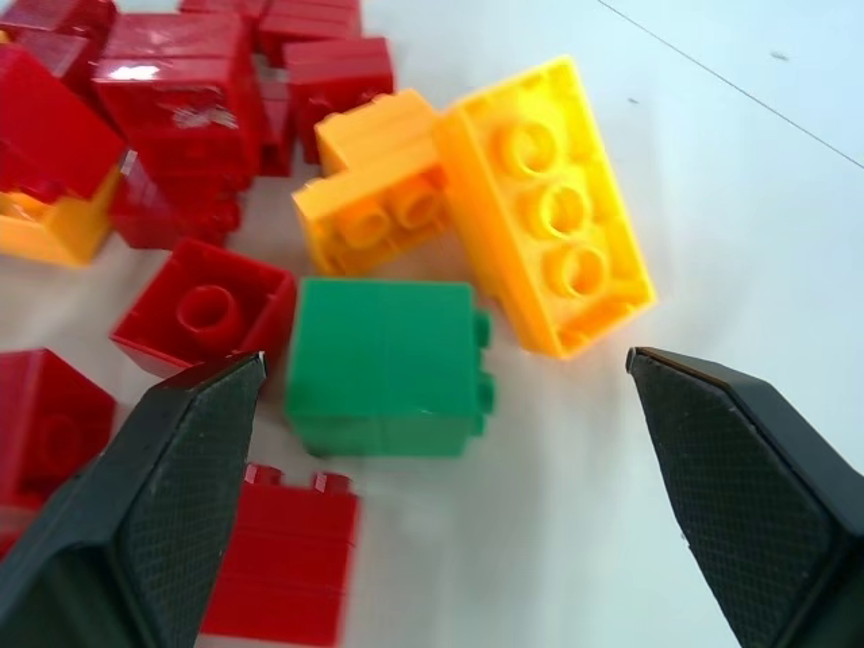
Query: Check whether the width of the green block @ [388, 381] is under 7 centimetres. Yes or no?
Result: yes
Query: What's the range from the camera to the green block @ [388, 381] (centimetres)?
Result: around 10.3 centimetres
